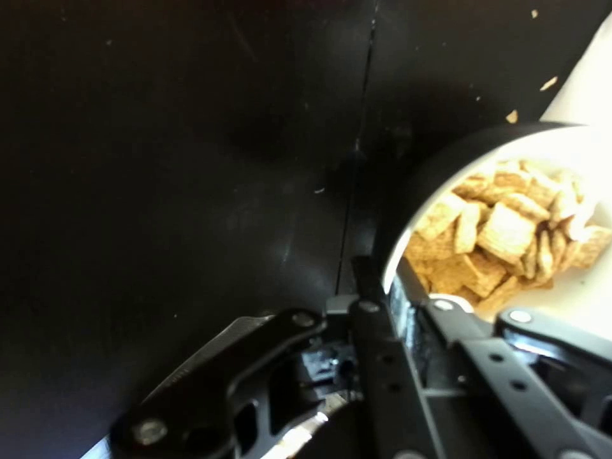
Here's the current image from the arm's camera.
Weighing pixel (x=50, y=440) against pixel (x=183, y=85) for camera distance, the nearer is pixel (x=183, y=85).
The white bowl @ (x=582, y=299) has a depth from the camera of 20.4 cm.
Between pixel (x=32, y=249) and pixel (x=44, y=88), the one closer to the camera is pixel (x=44, y=88).
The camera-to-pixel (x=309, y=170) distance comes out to 20.6 cm.
